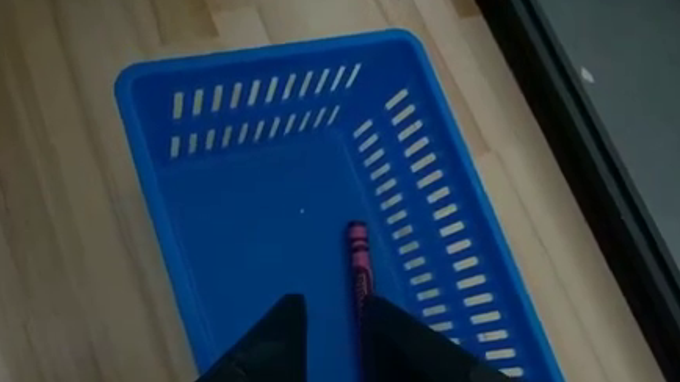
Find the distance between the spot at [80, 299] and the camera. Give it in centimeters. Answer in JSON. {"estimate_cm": 17.4}
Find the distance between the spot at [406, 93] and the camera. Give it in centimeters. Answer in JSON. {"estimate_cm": 20.5}
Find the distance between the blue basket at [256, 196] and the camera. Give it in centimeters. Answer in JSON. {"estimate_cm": 21.3}
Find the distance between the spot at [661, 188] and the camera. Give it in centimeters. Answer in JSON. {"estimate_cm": 141.5}
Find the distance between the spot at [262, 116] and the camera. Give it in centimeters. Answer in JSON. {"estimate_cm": 20.3}
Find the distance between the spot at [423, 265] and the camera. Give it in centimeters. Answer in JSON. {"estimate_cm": 21.3}
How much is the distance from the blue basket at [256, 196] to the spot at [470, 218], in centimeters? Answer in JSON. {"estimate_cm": 8.6}
